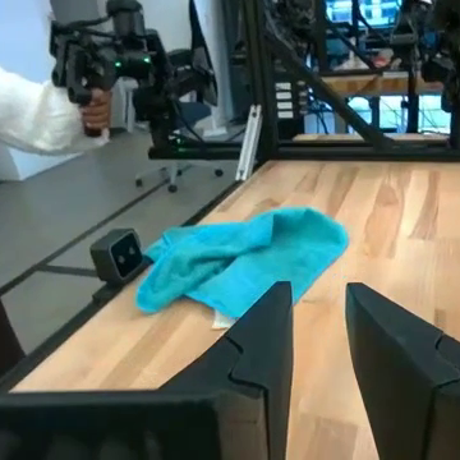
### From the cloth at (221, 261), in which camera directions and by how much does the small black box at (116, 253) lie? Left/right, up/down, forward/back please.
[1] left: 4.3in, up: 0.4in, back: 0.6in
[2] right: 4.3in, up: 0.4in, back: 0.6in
[1] left: 4.3in, up: 0.4in, back: 0.6in

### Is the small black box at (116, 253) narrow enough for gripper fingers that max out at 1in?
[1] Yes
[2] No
[2] No

